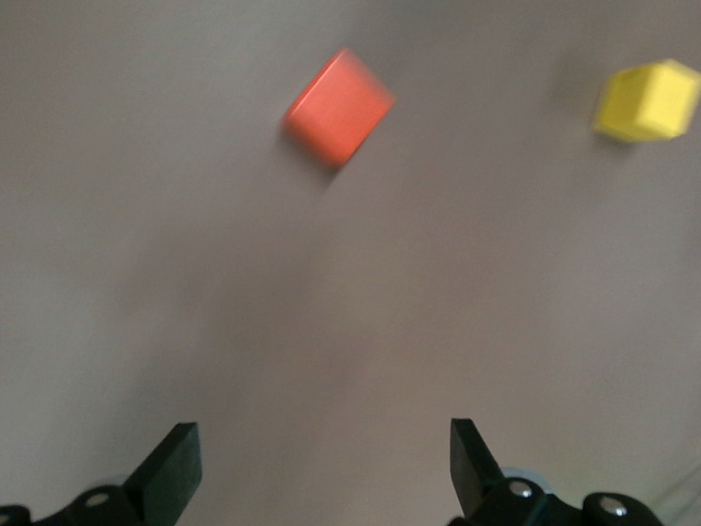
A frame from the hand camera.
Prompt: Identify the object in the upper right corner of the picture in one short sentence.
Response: It is a yellow block.

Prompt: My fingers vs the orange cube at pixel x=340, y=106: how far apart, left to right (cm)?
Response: right: 0.1 centimetres

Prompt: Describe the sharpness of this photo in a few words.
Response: Somewhat blurry, with visible motion blur.

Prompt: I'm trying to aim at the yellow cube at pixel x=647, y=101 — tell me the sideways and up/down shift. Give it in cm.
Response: right: 25.1 centimetres, then up: 18.2 centimetres

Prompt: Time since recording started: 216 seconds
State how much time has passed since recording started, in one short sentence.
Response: 216 seconds have passed since recording started.

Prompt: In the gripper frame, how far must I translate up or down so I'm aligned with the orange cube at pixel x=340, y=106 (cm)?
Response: up: 15.6 centimetres

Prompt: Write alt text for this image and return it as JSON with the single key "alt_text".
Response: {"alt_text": "A red block and a yellow block on a plain grey surface, with two black gripper fingers at the bottom edge."}

